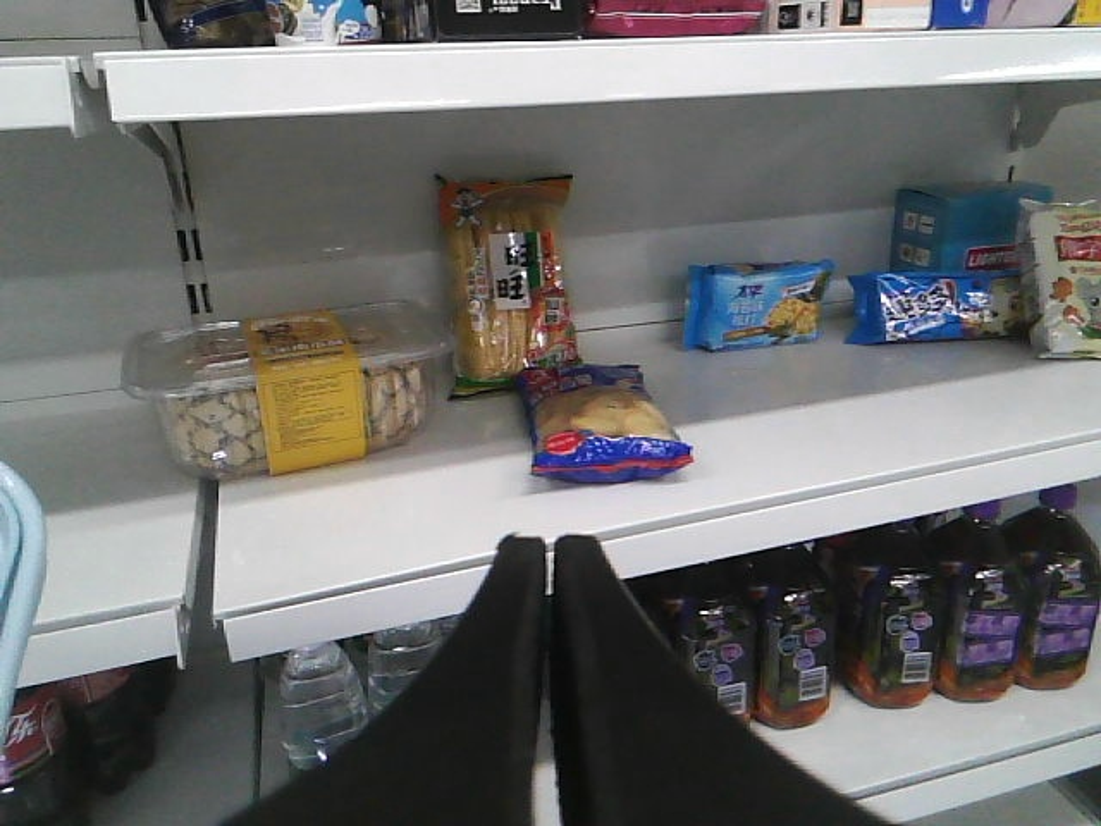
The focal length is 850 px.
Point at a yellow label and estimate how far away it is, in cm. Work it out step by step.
Position in the image: (303, 357)
Opposite edges: (258, 398), (363, 378)
Span in pixels = sqrt((363 - 258)^2 + (398 - 378)^2) = 107 px
Actual span ≈ 7.4 cm
Depth = focal length * actual span / span in pixels = 850 * 7.4 / 107 = 58.8 cm
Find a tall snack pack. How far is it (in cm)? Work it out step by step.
Position in the image: (976, 568)
Opposite edges: (945, 602), (1022, 599)
Span in pixels = sqrt((1022 - 945)^2 + (602 - 599)^2) = 77 px
Actual span ≈ 7.6 cm
Depth = focal length * actual span / span in pixels = 850 * 7.6 / 77 = 83.9 cm
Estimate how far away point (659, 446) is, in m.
0.608
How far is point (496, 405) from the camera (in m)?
0.767
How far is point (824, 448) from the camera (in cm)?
66.5
